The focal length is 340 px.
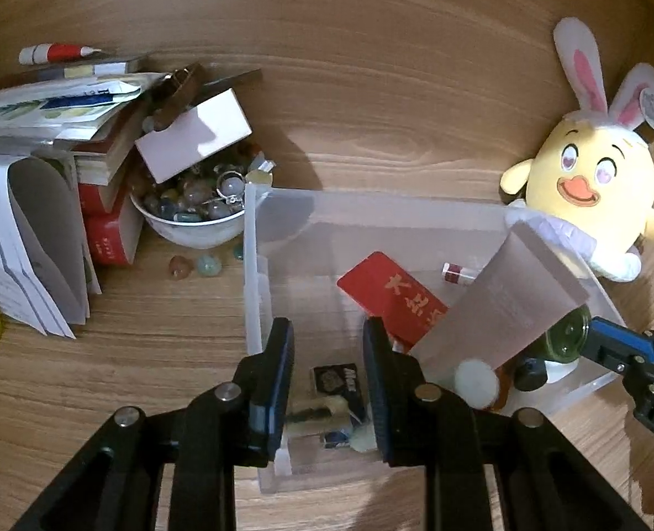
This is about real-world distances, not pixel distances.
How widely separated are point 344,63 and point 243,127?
11.3 centimetres

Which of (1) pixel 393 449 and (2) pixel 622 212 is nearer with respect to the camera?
(1) pixel 393 449

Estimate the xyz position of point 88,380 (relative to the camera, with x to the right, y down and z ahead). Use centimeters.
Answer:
(-15.0, 7.5, 16.6)

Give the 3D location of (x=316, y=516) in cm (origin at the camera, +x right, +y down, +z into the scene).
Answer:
(-0.6, 13.6, 14.6)

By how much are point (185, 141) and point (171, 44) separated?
3.75 inches

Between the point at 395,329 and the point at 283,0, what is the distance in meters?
0.248

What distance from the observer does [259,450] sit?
70 millimetres

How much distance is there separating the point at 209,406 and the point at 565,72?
0.415m

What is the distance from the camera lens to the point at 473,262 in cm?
29.5

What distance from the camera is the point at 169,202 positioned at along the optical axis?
0.204m

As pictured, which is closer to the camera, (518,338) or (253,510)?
(518,338)

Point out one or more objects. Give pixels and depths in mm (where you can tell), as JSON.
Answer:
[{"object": "red packet", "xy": [392, 294], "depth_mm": 225}, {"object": "yellow bunny-eared chick plush", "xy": [596, 194], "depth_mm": 244}, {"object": "pinkish tube", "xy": [503, 304], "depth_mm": 99}, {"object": "clear plastic bin", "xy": [275, 216]}]

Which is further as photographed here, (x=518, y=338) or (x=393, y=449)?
(x=518, y=338)

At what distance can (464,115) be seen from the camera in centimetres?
30.0

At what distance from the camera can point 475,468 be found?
5.4 cm

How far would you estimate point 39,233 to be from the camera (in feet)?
0.421

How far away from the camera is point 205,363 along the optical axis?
19.7 cm

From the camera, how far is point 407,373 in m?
0.091
